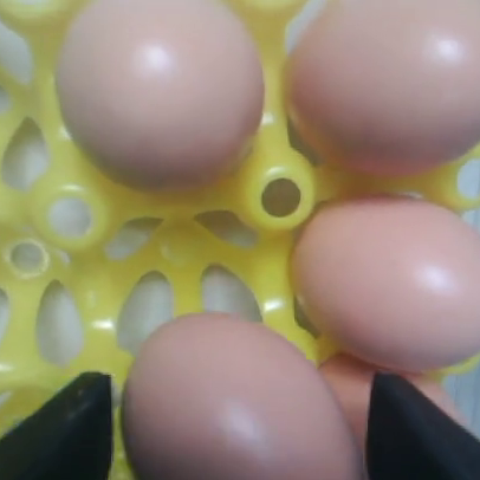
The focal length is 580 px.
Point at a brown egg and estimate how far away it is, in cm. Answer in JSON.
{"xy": [161, 91], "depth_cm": 9.9}
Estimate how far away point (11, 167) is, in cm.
15.5
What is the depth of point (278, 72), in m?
0.14
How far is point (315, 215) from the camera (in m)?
0.15
